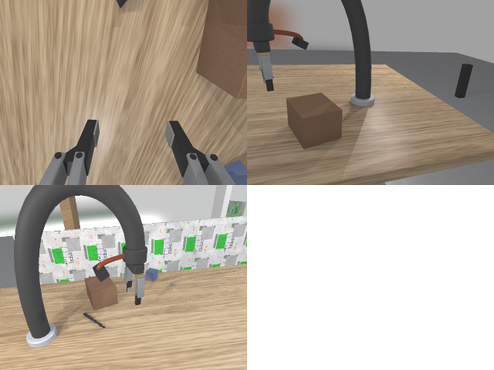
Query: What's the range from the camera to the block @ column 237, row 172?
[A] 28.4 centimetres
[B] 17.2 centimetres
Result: A
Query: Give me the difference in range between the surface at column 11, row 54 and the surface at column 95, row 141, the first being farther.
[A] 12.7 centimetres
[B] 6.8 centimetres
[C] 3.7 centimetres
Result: B
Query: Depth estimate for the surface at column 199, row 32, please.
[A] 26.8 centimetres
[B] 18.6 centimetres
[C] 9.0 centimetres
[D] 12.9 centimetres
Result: B
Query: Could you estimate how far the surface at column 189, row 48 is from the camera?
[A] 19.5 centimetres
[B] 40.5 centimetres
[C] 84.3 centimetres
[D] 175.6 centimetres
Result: A
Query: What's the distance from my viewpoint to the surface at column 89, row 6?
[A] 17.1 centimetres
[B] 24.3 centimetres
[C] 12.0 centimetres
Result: A
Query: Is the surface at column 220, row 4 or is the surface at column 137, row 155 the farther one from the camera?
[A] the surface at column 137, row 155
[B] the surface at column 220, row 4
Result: A
